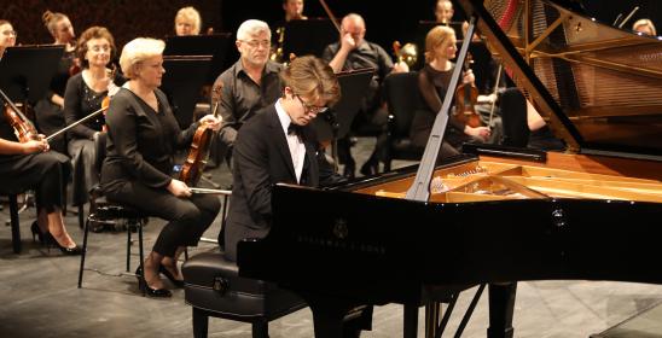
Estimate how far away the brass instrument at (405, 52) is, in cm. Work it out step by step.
Edges: (409, 42), (409, 67)
True size ≈ 21.3 cm
Size in the image = 67 − 42 = 25 px
Focal length ≈ 2130 px
Depth = focal length × true size ÷ size in the image = 2130 × 21.3 ÷ 25 = 1814.8 cm
